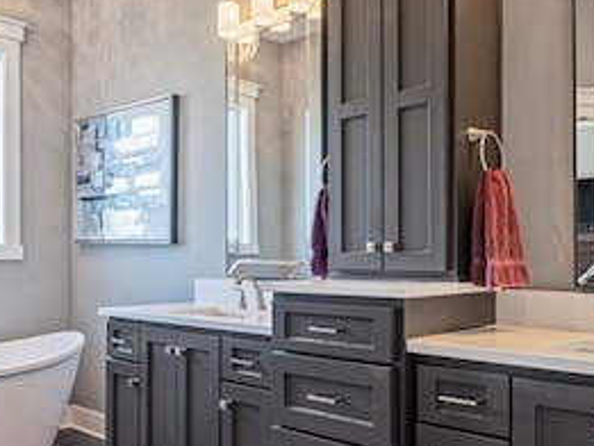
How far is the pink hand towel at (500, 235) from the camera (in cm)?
207.2
